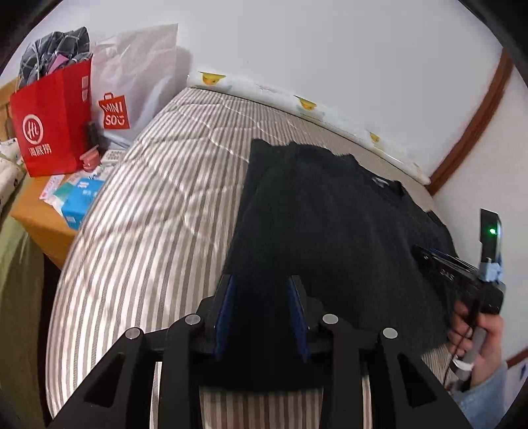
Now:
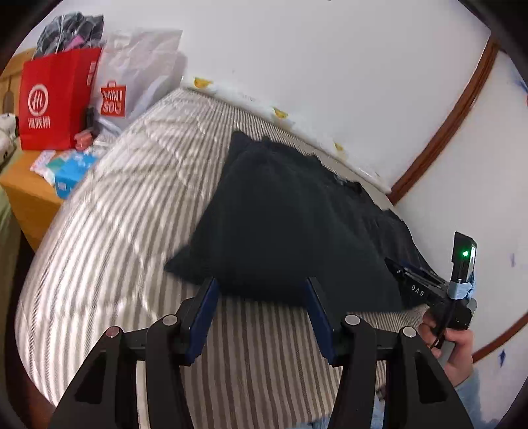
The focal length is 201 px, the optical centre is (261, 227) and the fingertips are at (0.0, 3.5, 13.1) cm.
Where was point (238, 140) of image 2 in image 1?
[258, 151]
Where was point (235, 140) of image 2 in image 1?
[255, 151]
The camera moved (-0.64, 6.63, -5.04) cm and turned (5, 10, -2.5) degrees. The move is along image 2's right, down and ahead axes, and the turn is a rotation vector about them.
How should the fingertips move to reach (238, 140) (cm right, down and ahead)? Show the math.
In image 1: (258, 151)
Lens distortion: too large to triangulate
Depth by eye ≈ 30.1 cm
Right of the camera ≈ -3.8 cm
Down from the camera ≈ -14.1 cm
From the fingertips = (right, down, depth) − fingertips = (-3.8, -14.1, 30.1) − (0.0, 3.5, 13.1) = (-3.8, -17.6, 17.0) cm
Would the fingertips close on that exact spot? no
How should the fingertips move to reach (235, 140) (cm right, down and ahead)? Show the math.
In image 1: (255, 151)
Lens distortion: too large to triangulate
Depth by eye ≈ 30.3 cm
Right of the camera ≈ -4.3 cm
Down from the camera ≈ -14.2 cm
From the fingertips = (right, down, depth) − fingertips = (-4.3, -14.2, 30.3) − (0.0, 3.5, 13.1) = (-4.3, -17.7, 17.2) cm
Would the fingertips close on that exact spot? no
